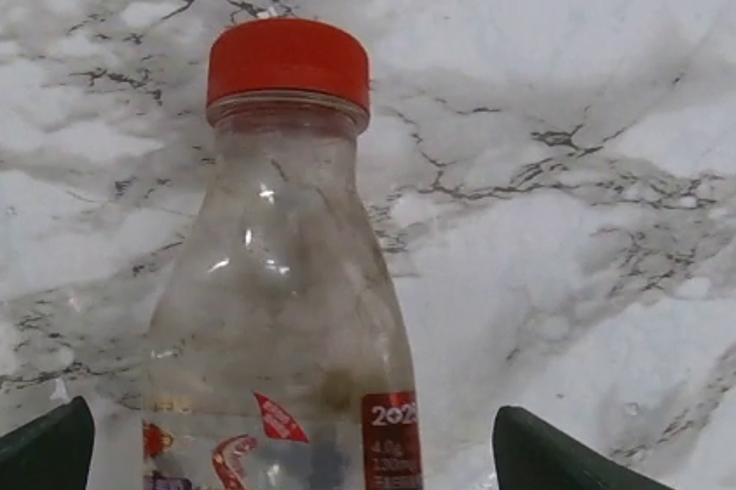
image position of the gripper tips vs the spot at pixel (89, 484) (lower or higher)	higher
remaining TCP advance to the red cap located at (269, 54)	6.1 centimetres
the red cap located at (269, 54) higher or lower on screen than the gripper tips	higher
